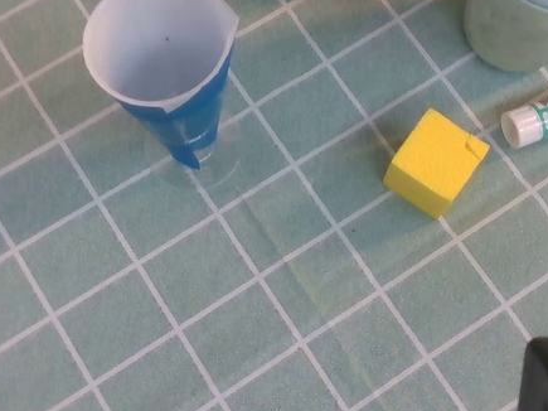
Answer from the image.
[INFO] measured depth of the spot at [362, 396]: 37.2 cm
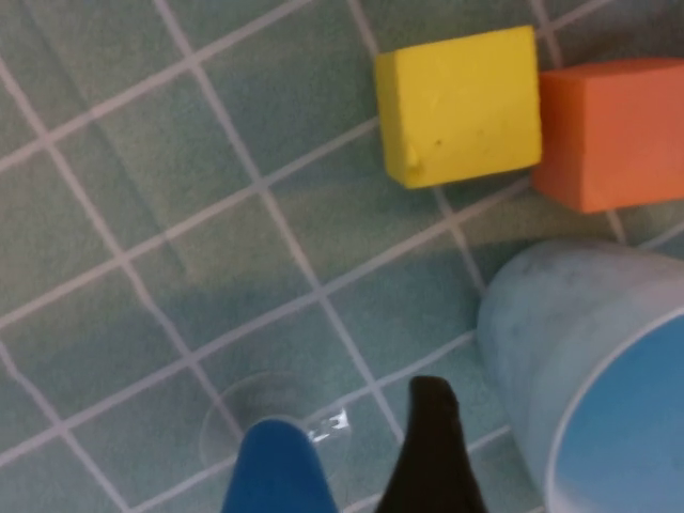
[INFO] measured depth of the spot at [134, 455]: 22.0 cm
